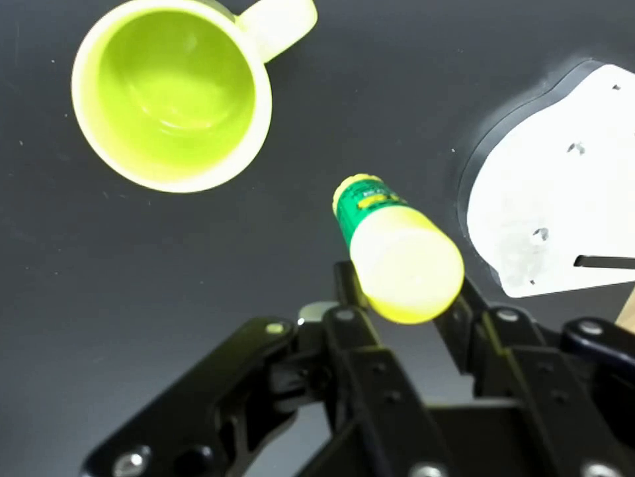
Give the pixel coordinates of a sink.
No sink in this image
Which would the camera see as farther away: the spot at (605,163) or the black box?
Not in view
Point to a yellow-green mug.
(171,99)
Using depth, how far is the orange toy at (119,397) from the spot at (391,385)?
No orange toy in view
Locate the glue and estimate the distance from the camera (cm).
(407,261), 14.5 centimeters
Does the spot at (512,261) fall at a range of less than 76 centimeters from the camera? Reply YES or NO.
YES
